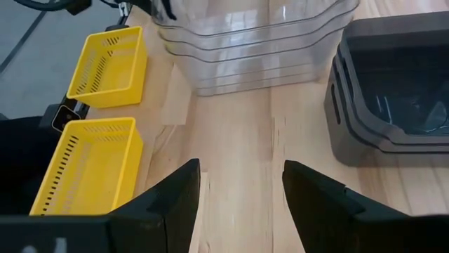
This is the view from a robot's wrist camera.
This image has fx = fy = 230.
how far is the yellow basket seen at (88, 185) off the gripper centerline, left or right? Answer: About 21.5 centimeters left, I think.
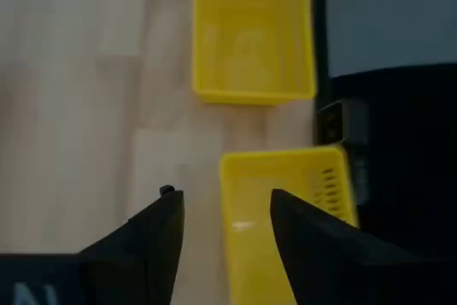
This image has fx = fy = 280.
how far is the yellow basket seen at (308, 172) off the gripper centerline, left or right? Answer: About 10.1 centimeters right, I think.
